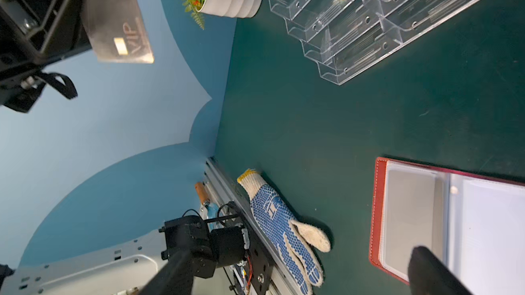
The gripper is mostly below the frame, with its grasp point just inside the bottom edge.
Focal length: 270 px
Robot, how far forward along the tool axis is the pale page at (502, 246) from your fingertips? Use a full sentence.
The gripper's remaining advance to be level with the pale page at (502, 246) is 72 millimeters.

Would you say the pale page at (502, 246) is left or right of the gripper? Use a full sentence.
Relative to the end effector, the pale page at (502, 246) falls on the right.

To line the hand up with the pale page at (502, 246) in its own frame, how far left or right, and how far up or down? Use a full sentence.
In the gripper's frame, pointing the fingers straight at the pale page at (502, 246) calls for a shift of 147 millimeters right and 73 millimeters down.

